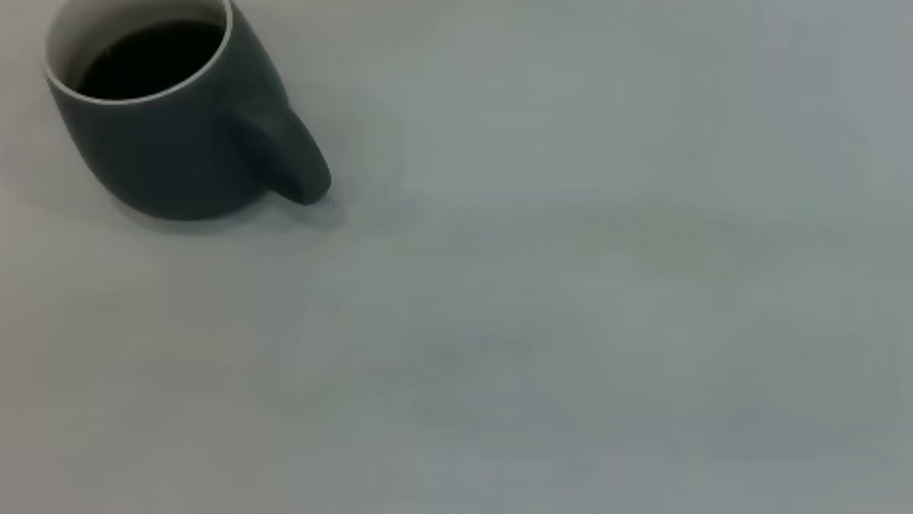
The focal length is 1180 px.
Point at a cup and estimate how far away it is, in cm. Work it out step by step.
Position in the image: (169, 119)
Edges: (83, 156), (268, 57)
Apparent size = sqrt((268 - 83)^2 + (156 - 57)^2) = 210 px
Actual size: about 9.3 cm
Depth = focal length * actual size / apparent size = 1180 * 9.3 / 210 = 52.3 cm
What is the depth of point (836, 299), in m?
0.55
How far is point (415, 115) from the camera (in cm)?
59.9
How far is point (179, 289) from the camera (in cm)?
54.6
